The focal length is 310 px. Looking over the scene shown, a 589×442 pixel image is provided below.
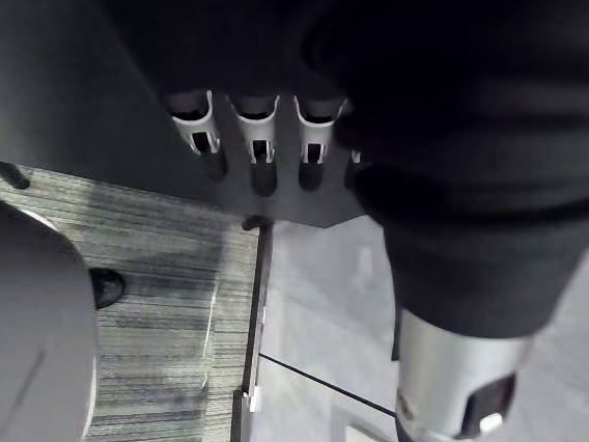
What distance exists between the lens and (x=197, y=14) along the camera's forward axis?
0.217 feet

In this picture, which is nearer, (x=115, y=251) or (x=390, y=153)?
(x=390, y=153)

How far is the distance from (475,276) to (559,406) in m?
0.21

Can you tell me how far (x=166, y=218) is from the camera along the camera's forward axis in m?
0.62

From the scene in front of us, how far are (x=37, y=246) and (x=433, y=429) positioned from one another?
0.496ft

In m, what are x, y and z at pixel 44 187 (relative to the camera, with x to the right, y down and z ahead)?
(-0.423, -0.056, 0.543)

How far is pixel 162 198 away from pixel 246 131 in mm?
545

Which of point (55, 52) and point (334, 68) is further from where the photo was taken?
point (55, 52)

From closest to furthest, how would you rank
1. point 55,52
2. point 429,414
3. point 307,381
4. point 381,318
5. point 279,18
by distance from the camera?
point 279,18
point 429,414
point 55,52
point 381,318
point 307,381

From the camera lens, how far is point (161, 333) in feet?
1.91

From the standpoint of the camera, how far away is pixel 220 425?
592 mm

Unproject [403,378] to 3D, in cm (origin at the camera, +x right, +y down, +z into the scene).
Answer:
(3.7, 5.3, 10.4)

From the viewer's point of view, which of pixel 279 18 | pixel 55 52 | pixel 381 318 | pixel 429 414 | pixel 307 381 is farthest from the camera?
pixel 307 381

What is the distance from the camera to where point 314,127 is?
12.3 cm

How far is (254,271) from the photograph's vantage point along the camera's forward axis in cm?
67.3

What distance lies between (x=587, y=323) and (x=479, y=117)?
22.0 cm

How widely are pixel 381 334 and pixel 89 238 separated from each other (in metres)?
0.51

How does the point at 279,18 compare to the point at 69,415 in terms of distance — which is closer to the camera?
the point at 279,18

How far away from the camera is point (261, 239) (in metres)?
0.69

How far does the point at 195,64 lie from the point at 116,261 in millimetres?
585

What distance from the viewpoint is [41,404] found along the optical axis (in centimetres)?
10.7

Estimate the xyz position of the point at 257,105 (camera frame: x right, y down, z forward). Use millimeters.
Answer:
(-13, -39, 109)

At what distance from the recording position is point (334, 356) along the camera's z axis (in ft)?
1.38
